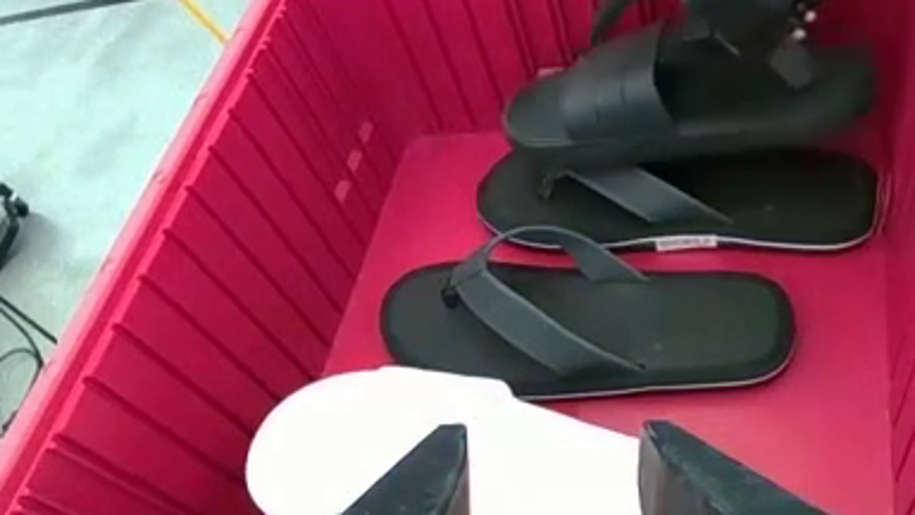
A ruler laid along the black flip-flop near [589, 330] would read about 293 mm.
The bin near [425, 3] sits 578 mm from the camera.
